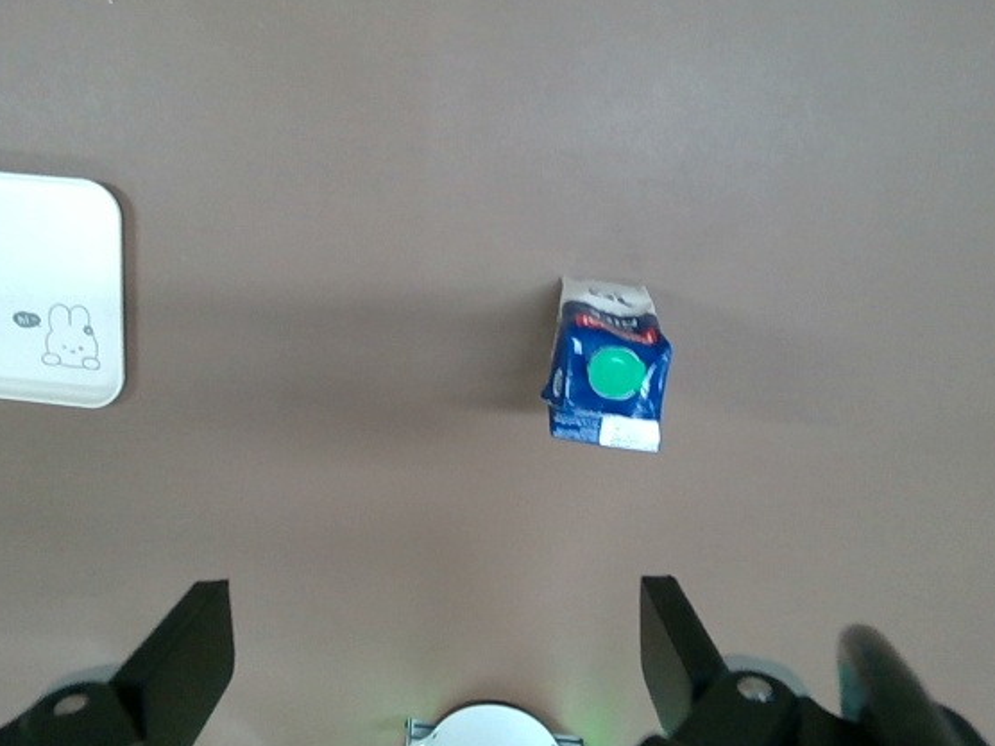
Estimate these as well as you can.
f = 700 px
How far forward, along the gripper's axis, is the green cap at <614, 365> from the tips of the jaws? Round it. That'd be 28 centimetres.
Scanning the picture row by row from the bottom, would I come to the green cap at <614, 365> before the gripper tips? No.
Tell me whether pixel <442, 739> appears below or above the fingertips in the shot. Pixel <442, 739> appears below the fingertips in the shot.
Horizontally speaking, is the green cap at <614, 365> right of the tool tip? yes
